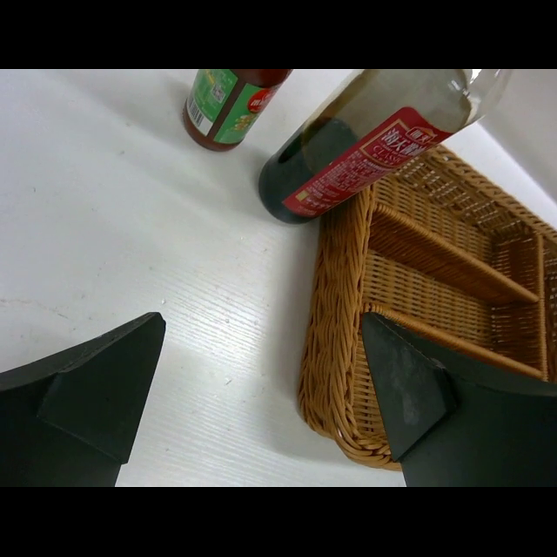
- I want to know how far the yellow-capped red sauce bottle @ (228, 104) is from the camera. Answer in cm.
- 22.8 centimeters
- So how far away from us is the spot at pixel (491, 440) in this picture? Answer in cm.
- 6.2 centimeters
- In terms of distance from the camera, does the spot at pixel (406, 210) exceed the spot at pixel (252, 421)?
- Yes
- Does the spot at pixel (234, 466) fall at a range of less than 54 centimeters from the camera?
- Yes
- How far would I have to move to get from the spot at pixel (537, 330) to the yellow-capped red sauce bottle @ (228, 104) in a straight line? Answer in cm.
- 39.1 centimeters
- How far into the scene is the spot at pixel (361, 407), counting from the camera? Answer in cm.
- 29.7 centimeters
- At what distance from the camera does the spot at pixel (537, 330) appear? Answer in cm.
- 36.8 centimeters
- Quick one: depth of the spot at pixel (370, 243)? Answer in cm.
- 32.5 centimeters
